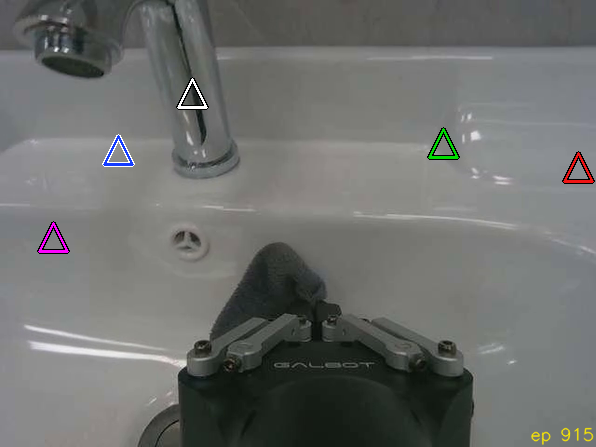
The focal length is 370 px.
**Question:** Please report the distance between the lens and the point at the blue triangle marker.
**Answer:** ~11.9 in

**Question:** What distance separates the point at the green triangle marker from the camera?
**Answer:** ~11.1 in

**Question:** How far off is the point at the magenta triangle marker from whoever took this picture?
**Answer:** ~10.4 in

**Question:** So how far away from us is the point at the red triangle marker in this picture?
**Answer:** ~9.7 in

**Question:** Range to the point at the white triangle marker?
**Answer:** ~9.8 in

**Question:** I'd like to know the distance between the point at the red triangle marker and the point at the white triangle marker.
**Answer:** ~10.7 in

